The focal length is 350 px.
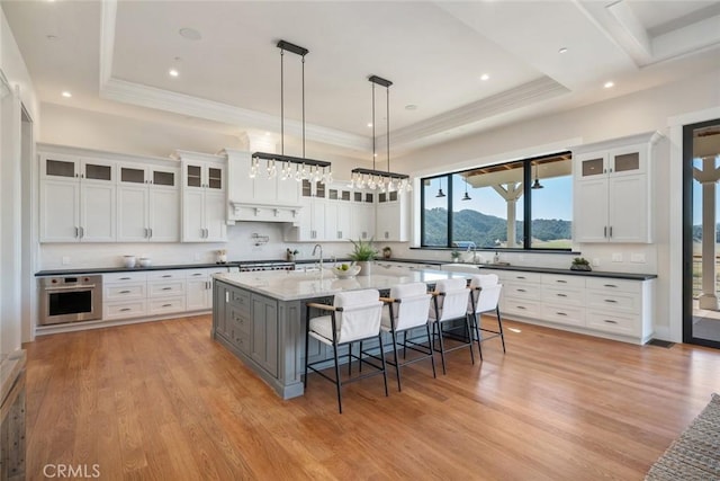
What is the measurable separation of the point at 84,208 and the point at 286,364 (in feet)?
14.4

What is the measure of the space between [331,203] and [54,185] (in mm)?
4660

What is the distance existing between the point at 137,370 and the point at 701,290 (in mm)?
6461

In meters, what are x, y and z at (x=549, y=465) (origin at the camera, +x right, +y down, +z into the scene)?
(1.10, 1.30, 2.01)

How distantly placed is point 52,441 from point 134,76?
170 inches

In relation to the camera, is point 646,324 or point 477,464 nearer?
point 477,464

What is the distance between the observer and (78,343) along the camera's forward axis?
433 cm

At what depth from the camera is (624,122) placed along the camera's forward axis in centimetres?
466

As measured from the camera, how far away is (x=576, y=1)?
113 inches

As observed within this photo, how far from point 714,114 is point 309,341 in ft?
16.9

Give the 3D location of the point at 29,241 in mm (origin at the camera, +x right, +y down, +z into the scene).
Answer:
(-4227, 14, 4441)

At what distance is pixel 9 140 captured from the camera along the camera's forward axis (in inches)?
137

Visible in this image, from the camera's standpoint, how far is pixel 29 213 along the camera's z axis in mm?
4484

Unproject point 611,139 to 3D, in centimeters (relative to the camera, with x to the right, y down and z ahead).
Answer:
(333, -134, 460)

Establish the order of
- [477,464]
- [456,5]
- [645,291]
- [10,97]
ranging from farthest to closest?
[645,291] > [10,97] > [456,5] > [477,464]

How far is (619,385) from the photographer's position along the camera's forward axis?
308 cm

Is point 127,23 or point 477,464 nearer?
point 477,464

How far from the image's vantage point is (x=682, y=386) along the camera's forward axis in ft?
9.95

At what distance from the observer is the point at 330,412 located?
104 inches

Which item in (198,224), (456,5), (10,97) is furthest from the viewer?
(198,224)

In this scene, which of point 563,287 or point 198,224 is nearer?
point 563,287

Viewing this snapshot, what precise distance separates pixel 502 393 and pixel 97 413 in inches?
125

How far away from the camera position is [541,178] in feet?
19.2
